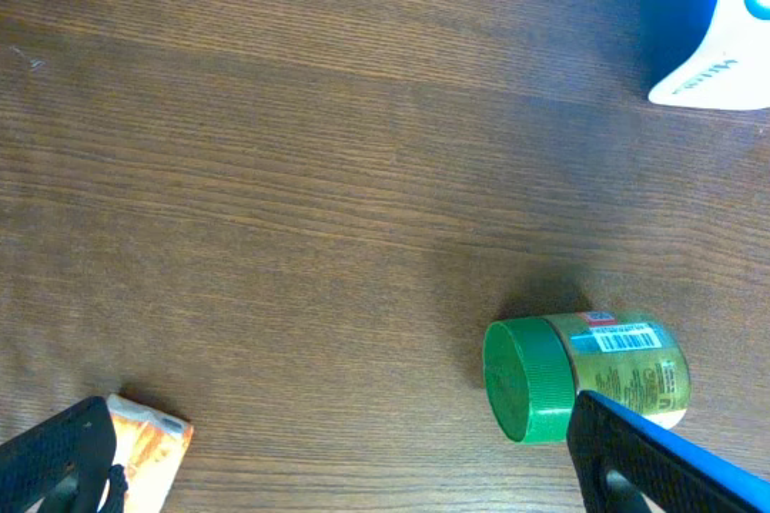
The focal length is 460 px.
In gripper-forward terms, how far away is the green-lidded jar at 561,355 from the tips? 11.5 cm.
Could you work out how far sideways the hand needs to shift to line up with the green-lidded jar at 561,355? Right: 10.9 cm.
